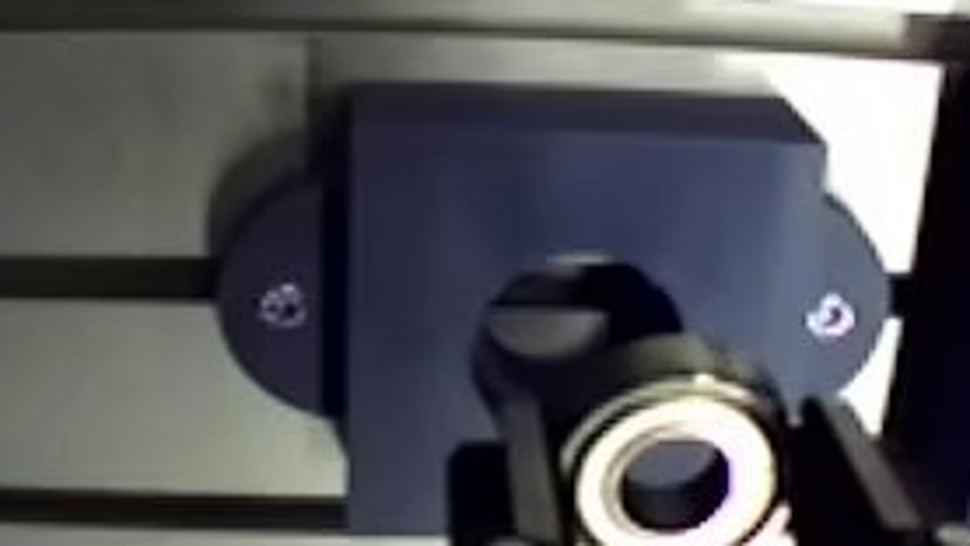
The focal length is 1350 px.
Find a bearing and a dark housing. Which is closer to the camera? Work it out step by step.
Bearing: pixel (674, 481), depth ≈ 18.3 cm
Dark housing: pixel (435, 246), depth ≈ 20.8 cm
Compare the depths: 18.3 < 20.8
Closer to the camera: bearing
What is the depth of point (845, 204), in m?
0.234
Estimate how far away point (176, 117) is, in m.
0.222
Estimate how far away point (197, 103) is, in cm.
22.1
